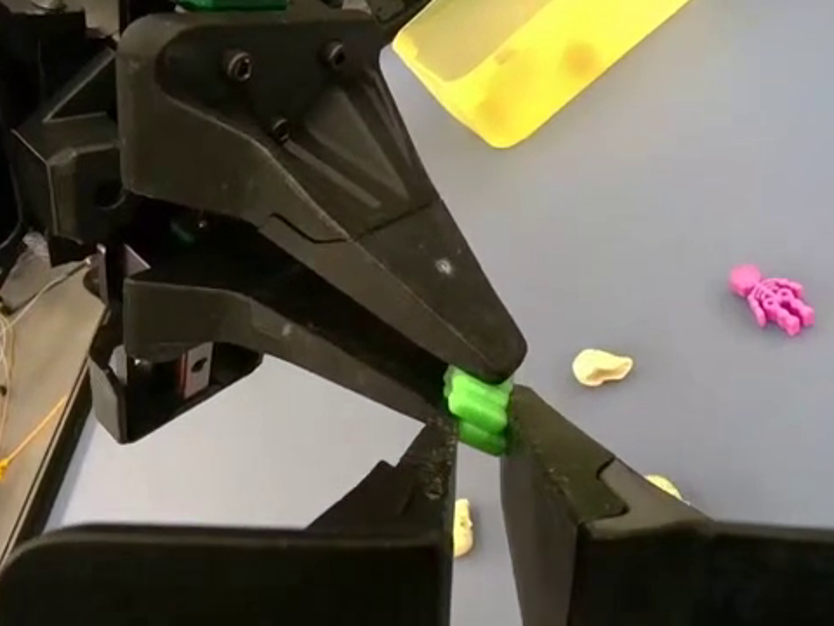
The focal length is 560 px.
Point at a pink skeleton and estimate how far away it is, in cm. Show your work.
Pixel: (774, 294)
Endpoints: (760, 326), (778, 279)
Size in pixels = √((778 - 760)² + (326 - 279)²) = 50 px
Actual size ≈ 2.1 cm
Distance from the camera = focal length · actual size / size in pixels = 560 · 2.1 / 50 = 23.5 cm
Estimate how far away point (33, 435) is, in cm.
255.7
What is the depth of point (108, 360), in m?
0.154
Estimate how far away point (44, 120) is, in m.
0.113
